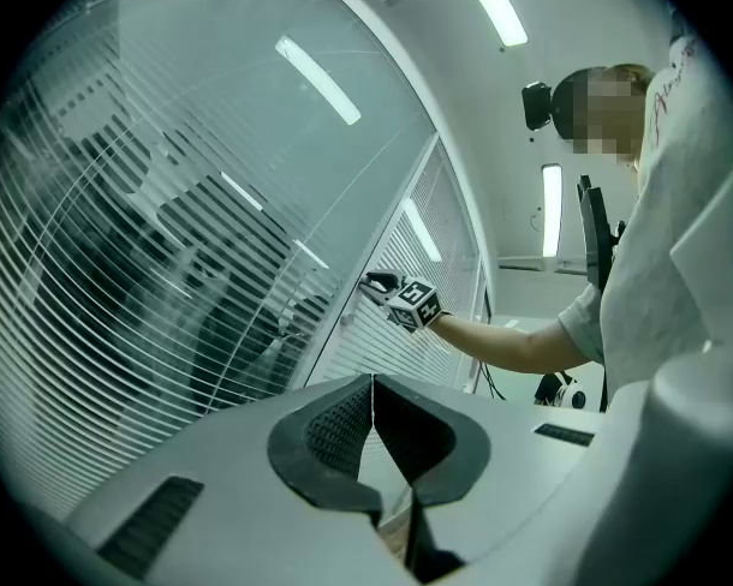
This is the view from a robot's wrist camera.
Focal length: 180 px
Less than 70 centimetres between the lens and the point at (304, 270)? Reply YES or NO.

YES

farther from camera: the point at (399, 173) or the point at (451, 227)?

the point at (451, 227)

Determine whether the point at (399, 354) is located at a distance greater than 90 centimetres from the camera. Reply YES or NO.

NO

